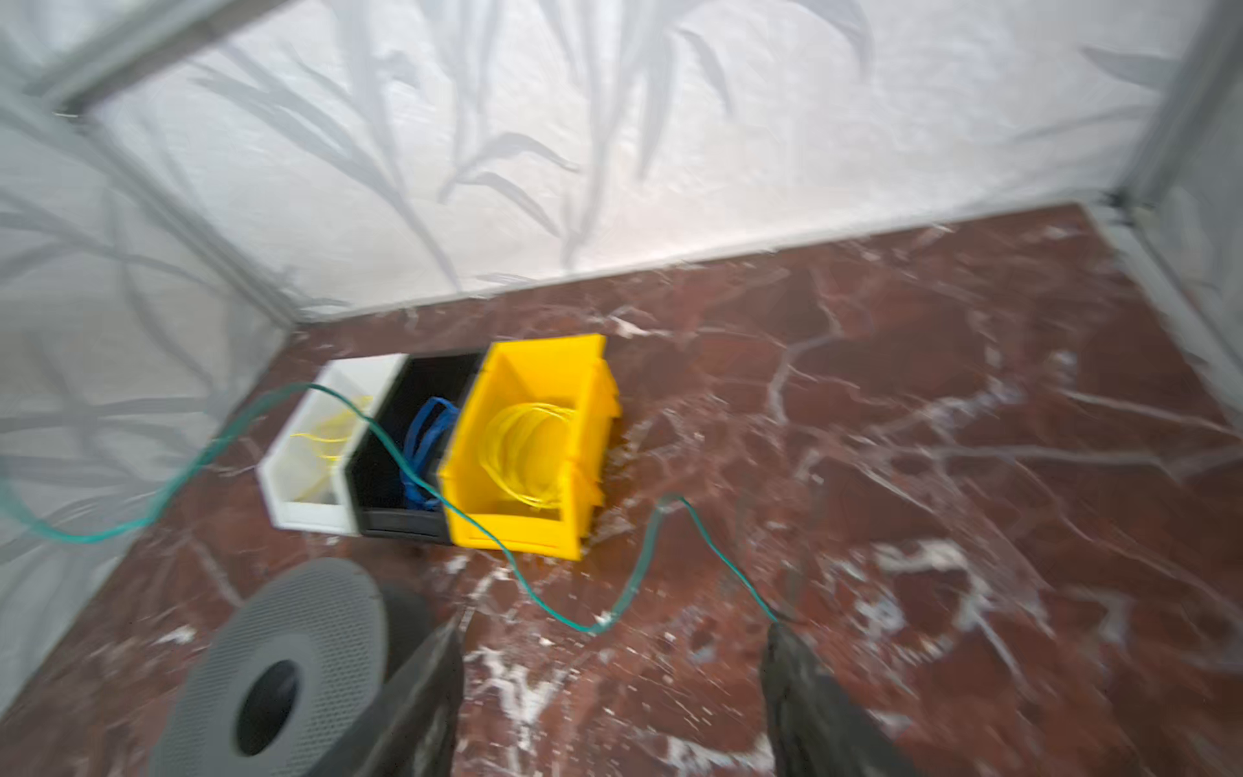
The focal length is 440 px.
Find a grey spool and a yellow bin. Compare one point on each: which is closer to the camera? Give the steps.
Grey spool: pixel (287, 678), depth ≈ 34.6 cm
Yellow bin: pixel (554, 370), depth ≈ 44.4 cm
Compare the depths: 34.6 < 44.4
Closer to the camera: grey spool
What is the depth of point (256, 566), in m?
0.50
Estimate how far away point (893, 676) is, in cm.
26.4
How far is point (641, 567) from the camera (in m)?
0.35
